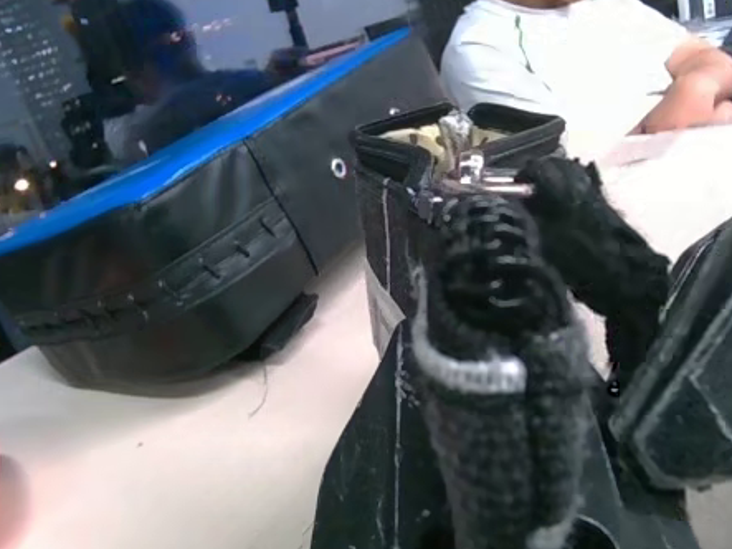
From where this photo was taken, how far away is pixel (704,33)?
about 116.1 cm
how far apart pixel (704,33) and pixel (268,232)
about 109.4 cm
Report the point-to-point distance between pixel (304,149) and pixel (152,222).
about 11.9 cm
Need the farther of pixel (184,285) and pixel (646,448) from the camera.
pixel (184,285)
